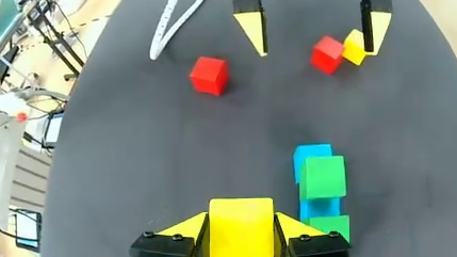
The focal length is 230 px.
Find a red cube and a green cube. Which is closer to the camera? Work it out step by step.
Red cube: pixel (208, 77), depth: about 22.8 cm
Green cube: pixel (322, 178), depth: about 15.2 cm
Depths: 15.2 < 22.8
Closer: green cube
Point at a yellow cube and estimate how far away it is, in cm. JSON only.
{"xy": [241, 222], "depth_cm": 11.1}
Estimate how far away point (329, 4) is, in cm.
31.5
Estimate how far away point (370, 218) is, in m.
0.190
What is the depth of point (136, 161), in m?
0.226
